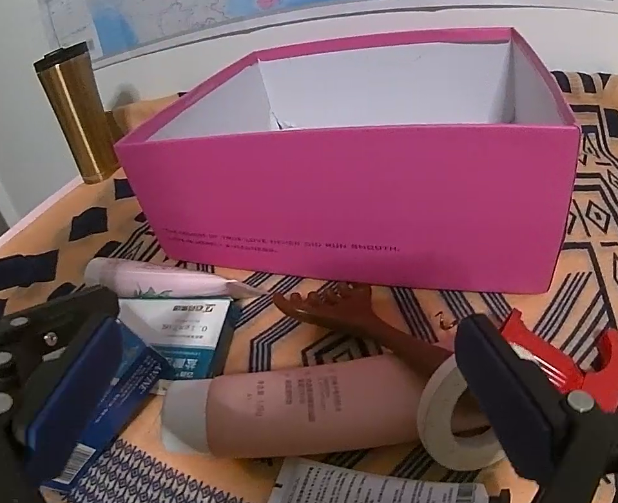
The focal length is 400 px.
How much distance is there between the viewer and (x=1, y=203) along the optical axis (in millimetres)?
1096

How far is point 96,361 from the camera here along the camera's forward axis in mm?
84

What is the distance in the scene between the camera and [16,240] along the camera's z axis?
40.6 cm

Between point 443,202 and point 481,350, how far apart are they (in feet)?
0.366

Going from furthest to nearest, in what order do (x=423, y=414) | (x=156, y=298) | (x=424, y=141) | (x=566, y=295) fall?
(x=156, y=298)
(x=566, y=295)
(x=424, y=141)
(x=423, y=414)

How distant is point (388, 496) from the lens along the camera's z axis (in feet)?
0.446

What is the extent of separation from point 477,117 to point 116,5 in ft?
1.802

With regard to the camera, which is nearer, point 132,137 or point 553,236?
point 553,236

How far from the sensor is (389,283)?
247 mm

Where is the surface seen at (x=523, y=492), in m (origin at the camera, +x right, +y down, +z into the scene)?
(0.095, 0.109, 0.133)

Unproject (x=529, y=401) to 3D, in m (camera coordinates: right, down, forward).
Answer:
(0.046, 0.032, 0.070)

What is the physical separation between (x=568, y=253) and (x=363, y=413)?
18.1cm

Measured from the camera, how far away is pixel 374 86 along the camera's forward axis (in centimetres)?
38.7

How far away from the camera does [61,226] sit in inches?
16.08

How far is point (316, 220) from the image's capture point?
226mm

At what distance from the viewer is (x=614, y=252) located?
0.715ft

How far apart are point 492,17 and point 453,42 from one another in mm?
67

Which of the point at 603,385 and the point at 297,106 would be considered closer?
the point at 603,385

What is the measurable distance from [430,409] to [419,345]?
0.046 meters

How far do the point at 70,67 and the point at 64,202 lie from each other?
182mm

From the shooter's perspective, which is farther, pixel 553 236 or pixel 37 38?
pixel 37 38

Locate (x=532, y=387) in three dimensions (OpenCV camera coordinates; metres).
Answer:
(0.048, 0.030, 0.073)

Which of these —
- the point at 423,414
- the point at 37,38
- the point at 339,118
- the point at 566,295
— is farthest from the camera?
the point at 37,38
